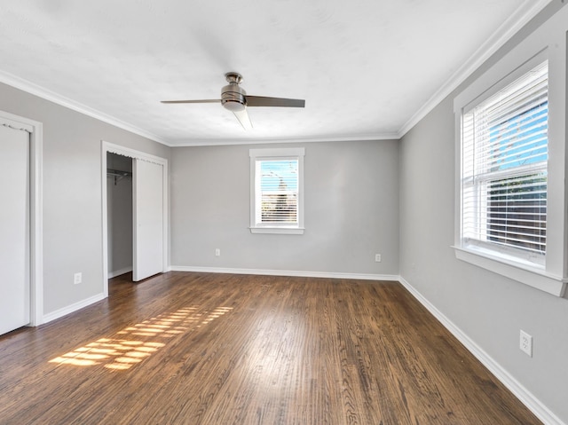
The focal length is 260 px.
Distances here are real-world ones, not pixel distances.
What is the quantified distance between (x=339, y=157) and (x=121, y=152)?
3.34m

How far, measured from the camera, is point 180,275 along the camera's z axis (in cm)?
453

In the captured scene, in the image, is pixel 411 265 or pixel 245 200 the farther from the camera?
pixel 245 200

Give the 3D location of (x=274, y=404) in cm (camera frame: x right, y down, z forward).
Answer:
(-6, 117, 158)

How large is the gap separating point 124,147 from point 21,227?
1.66m

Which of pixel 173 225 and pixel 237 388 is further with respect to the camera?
pixel 173 225

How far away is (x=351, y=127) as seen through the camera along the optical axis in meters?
3.86

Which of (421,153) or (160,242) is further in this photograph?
(160,242)

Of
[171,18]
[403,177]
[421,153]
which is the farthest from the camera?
[403,177]

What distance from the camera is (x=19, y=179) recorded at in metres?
2.51

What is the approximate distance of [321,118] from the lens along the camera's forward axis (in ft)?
11.4

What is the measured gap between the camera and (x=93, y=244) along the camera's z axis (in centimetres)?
329

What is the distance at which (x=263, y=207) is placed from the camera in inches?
184

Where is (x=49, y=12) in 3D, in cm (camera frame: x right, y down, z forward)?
(-145, -124, 160)

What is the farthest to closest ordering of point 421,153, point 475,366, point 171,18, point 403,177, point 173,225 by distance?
point 173,225
point 403,177
point 421,153
point 475,366
point 171,18

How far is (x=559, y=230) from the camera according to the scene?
134 centimetres

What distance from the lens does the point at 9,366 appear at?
1942 millimetres

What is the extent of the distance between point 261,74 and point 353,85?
909 millimetres

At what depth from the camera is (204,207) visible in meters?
4.77

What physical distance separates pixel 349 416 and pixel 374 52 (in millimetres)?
2484

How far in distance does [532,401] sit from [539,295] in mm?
644

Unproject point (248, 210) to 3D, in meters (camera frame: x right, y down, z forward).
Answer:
(-0.64, -0.03, 4.64)

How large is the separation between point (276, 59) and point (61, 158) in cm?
261
